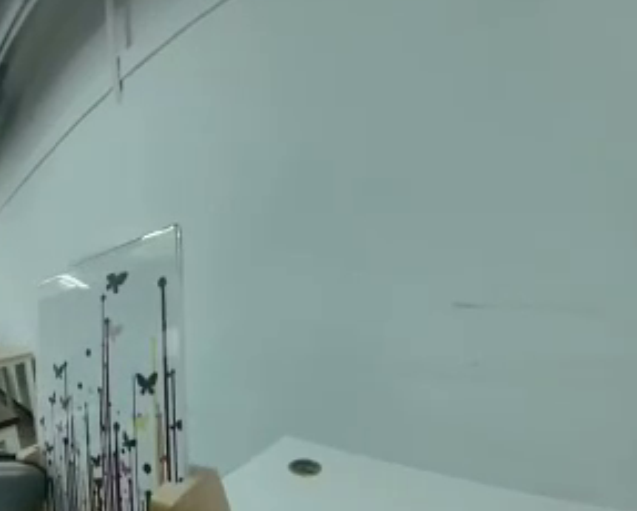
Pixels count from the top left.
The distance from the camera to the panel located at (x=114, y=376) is 9.4 cm.
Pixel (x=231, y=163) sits 109.8 cm from the camera.
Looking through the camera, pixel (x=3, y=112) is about 232.0 cm away.
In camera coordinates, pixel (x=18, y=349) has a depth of 205.0 cm.
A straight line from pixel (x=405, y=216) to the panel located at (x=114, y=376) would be 83.0 cm long.
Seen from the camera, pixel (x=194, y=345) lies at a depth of 115.9 cm.
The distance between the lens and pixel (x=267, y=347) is 101.9 cm.
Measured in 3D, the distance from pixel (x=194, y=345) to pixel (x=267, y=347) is 33.4 cm.
